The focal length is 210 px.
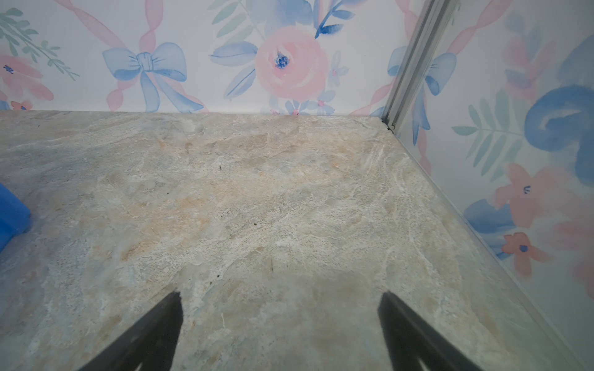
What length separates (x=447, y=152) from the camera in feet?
1.171

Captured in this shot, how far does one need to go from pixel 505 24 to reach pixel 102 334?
1.771ft

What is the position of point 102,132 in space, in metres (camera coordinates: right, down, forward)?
(-0.312, -0.083, 0.357)

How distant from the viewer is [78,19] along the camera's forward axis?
344 millimetres

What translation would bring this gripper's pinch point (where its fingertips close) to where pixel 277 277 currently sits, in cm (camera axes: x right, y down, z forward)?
(-0.6, 3.5, 10.8)

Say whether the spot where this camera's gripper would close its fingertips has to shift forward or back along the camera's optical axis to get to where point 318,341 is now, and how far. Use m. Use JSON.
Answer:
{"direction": "forward", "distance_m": 0.074}

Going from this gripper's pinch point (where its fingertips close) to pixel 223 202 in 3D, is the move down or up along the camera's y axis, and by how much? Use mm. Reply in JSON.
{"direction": "up", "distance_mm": 28}

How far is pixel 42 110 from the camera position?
0.425 metres

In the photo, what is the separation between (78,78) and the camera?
1.298ft

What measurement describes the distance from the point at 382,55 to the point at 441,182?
0.256m

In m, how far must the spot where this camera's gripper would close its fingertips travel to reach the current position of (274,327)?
0.101

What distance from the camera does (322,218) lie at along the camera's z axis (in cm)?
25.4

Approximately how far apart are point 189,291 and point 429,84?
1.605 feet

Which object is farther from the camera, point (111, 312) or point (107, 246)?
point (107, 246)

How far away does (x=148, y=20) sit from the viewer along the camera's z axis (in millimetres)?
352

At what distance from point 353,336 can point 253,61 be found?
1.398 feet

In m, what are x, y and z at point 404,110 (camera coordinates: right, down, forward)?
(0.259, -0.149, 0.451)

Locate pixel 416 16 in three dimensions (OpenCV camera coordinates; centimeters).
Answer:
(23.8, -28.3, 37.6)

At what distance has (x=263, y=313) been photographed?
0.591 feet

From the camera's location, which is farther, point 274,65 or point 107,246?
point 274,65

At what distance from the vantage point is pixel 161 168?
30.1cm

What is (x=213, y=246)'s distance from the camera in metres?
0.221

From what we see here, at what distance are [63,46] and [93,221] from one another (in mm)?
341

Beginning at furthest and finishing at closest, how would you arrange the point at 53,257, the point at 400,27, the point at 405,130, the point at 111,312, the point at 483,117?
the point at 405,130 > the point at 400,27 > the point at 483,117 > the point at 53,257 > the point at 111,312

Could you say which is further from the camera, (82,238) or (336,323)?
(82,238)

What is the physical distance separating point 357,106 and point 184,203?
0.407 m

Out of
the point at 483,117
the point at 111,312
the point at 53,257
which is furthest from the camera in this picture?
the point at 483,117
